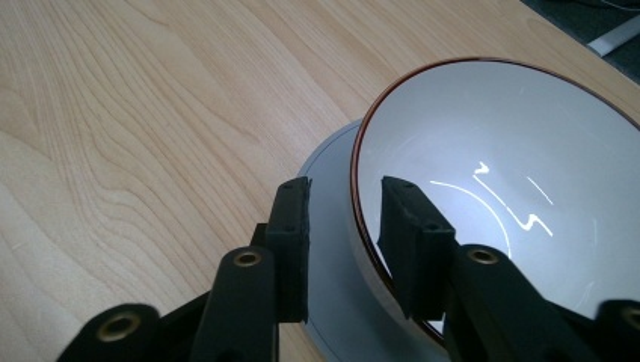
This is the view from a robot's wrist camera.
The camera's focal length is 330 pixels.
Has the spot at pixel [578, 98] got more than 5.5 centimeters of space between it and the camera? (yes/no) yes
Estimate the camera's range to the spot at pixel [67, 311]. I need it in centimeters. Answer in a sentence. From where the picture was taken, the spot at pixel [67, 311] is about 14.3 centimeters away.
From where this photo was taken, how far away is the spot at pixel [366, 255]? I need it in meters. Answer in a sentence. The spot at pixel [366, 255] lies at roughly 0.081 meters from the camera.
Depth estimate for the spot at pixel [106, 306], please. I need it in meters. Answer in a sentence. In this image, the depth of the spot at pixel [106, 306] is roughly 0.145 meters.
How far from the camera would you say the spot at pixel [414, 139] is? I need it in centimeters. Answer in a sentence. From where the picture was taken, the spot at pixel [414, 139] is about 14.8 centimeters away.
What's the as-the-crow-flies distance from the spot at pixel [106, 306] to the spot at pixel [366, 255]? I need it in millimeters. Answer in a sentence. The 3D distance between the spot at pixel [106, 306] and the spot at pixel [366, 255] comes to 130 millimeters.
